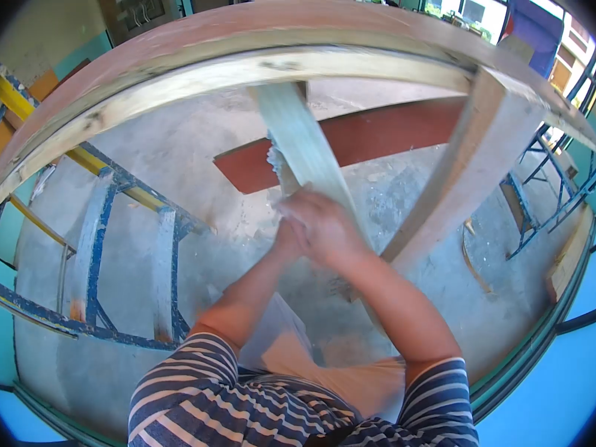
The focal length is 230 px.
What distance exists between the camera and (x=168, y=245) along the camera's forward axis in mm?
685

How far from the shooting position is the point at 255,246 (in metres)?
0.999

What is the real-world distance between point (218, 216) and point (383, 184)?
33.23 inches

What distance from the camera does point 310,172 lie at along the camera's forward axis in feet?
1.439

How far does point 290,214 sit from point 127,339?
51.3cm

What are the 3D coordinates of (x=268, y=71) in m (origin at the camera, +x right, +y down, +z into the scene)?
(-0.019, -0.100, 0.126)

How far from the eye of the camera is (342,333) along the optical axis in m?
0.790

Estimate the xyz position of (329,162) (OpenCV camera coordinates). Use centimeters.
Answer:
(5.3, -10.1, 37.0)

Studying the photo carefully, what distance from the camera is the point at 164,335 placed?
551mm

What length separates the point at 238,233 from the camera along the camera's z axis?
3.329ft

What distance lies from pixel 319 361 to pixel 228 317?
20.93 inches

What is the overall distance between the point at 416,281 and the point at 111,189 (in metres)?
1.190

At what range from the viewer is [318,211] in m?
0.278

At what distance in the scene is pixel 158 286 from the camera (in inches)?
24.67

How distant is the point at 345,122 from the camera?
530 millimetres

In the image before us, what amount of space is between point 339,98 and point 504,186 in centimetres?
126.8

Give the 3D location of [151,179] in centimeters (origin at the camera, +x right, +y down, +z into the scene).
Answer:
(-89.4, -27.2, 116.6)
